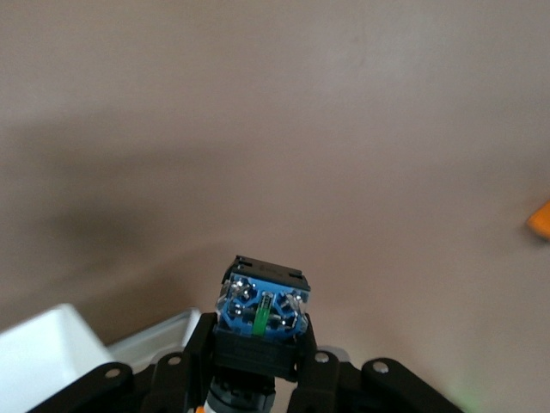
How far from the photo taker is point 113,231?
0.53 m

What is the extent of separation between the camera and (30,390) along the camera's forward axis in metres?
0.34

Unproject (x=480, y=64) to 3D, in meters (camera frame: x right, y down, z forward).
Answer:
(0.296, -0.207, 0.478)

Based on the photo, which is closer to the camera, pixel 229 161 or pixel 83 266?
pixel 229 161

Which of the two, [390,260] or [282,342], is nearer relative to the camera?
[282,342]

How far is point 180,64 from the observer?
1.509 ft

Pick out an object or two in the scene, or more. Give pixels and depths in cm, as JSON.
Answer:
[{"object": "button", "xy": [260, 311], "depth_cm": 12.5}]

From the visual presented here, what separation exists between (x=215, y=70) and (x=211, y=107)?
50 mm

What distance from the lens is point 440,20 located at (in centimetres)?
45.8

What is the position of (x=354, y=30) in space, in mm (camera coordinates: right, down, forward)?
(107, -245, 457)

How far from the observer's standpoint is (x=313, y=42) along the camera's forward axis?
1.508 feet

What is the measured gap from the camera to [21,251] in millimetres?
529

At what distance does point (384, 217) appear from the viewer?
0.54 metres

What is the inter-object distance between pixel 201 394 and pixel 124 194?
17.56 inches

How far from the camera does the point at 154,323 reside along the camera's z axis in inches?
22.76

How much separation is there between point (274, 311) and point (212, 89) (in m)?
0.41

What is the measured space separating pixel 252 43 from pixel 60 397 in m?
0.46

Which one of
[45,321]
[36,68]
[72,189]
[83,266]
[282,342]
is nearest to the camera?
[282,342]
